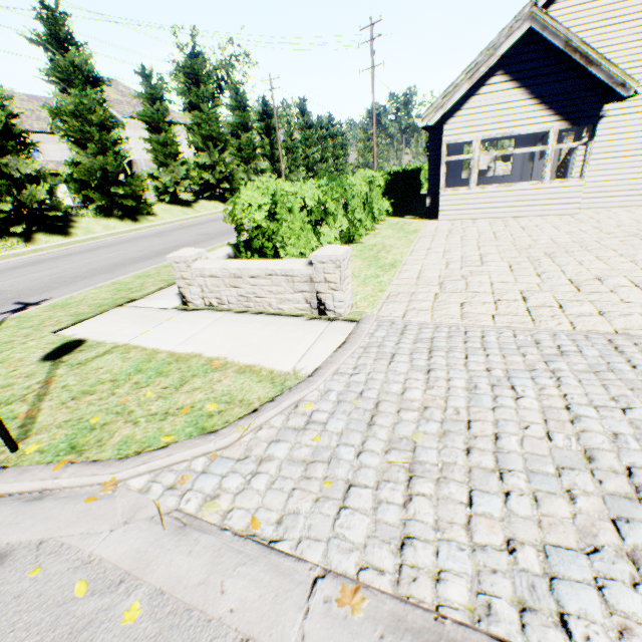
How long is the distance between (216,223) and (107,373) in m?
16.9

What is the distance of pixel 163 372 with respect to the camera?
3525 mm

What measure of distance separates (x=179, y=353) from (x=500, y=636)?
145 inches

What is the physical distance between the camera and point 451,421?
249 centimetres

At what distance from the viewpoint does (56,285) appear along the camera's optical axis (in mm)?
8312

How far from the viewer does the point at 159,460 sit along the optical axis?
7.77ft

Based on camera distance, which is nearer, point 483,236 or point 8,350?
point 8,350

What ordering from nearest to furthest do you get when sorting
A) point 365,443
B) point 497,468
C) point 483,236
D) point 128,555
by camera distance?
point 128,555
point 497,468
point 365,443
point 483,236

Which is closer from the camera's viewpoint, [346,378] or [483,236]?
[346,378]

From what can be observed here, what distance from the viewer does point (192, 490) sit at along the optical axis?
7.22 feet

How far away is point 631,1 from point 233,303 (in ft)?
44.2

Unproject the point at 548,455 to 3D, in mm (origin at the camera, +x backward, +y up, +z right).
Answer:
(-2127, -894, 1505)

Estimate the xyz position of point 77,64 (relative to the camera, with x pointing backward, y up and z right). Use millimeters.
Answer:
(-18125, 14472, -13735)

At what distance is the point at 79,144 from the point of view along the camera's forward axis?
20062mm

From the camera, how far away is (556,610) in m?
1.43

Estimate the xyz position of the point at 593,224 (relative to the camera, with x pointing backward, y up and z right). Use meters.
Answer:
(-8.70, 2.62, 7.38)

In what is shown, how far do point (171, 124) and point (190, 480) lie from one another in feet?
97.3

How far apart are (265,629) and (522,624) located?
3.74 ft

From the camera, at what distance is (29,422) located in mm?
2936

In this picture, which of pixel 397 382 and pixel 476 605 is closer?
pixel 476 605

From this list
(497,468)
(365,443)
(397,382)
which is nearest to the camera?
(497,468)

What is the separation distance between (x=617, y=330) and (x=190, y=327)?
209 inches

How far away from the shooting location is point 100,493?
215cm
